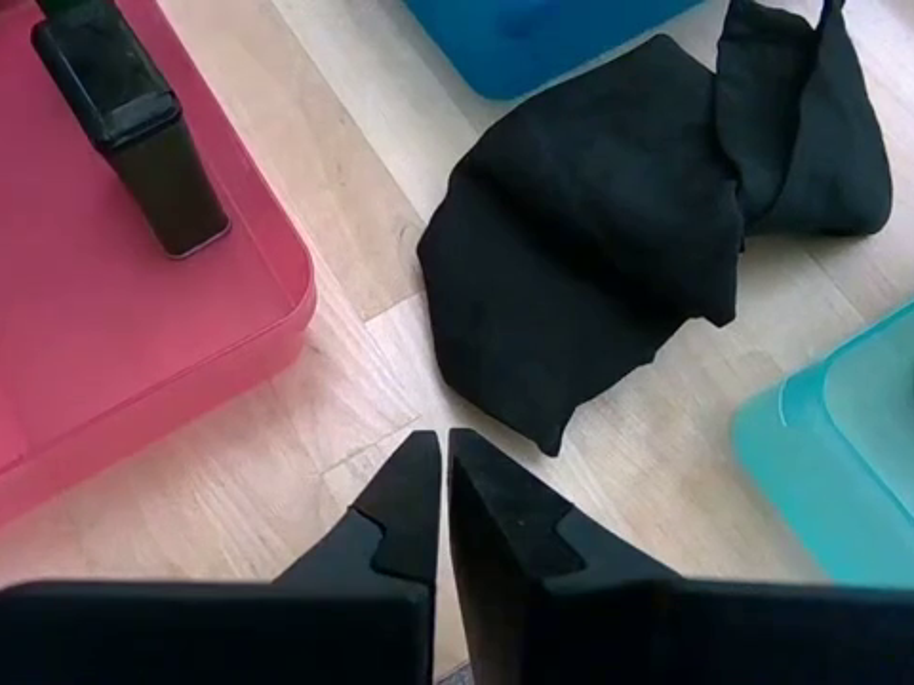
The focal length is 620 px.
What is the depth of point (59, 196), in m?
0.277
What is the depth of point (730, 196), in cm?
20.3
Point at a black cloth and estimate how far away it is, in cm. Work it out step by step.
Position in the image: (657, 160)
Edge pixels: (436, 350), (856, 57)
Apparent span = sqrt((856 - 436)^2 + (350 - 57)^2) = 512 px
Physical span: about 20.1 cm
Distance = focal length * physical span / apparent span = 620 * 20.1 / 512 = 24.3 cm
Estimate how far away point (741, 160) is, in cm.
21.7
